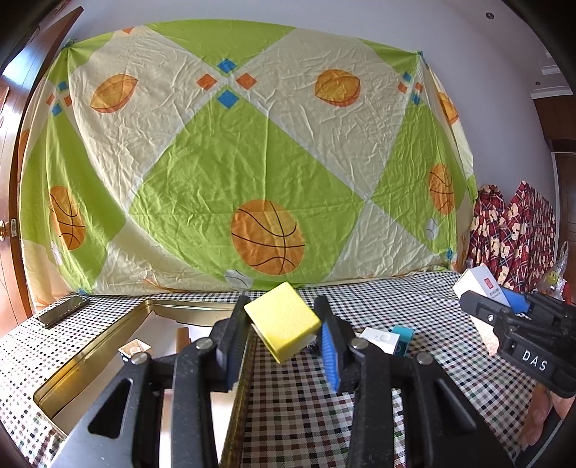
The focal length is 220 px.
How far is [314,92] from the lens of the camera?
42.3 cm

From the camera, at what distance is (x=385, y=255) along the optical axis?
522mm

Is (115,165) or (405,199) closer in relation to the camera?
(115,165)

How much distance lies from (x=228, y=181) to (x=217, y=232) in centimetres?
10.4

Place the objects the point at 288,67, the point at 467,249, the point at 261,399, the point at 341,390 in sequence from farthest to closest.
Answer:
1. the point at 467,249
2. the point at 288,67
3. the point at 261,399
4. the point at 341,390

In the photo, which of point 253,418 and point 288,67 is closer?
point 253,418

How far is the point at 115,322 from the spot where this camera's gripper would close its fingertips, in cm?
26.3

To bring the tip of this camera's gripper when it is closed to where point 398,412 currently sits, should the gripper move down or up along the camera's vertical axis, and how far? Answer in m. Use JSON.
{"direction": "down", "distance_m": 0.134}

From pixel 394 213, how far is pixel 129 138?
65.7cm

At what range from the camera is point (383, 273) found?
0.532m

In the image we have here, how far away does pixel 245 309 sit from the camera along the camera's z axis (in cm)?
10.2

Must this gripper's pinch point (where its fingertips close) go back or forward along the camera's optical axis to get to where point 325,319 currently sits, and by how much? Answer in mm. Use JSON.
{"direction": "back", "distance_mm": 36}

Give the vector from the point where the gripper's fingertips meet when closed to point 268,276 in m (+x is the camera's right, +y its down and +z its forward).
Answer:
(-0.028, 0.031, 0.343)

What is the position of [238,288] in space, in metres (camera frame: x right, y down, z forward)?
(-0.098, 0.096, 0.492)

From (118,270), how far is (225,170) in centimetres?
33.8

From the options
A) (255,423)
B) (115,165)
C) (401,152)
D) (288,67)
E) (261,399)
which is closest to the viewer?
(255,423)

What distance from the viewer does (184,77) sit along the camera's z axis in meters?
0.353

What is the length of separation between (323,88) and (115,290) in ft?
2.282

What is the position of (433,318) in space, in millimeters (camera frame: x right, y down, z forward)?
(286, 136, 324)

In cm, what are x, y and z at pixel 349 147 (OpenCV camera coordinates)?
(15.7, -22.9, 46.0)

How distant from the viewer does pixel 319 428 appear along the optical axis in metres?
0.149

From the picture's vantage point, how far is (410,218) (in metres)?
0.522

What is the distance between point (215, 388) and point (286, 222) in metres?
0.405

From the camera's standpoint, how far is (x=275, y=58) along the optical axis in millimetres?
388

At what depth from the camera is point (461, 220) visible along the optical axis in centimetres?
60.1

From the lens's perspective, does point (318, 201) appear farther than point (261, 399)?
Yes

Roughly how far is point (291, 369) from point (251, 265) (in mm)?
252
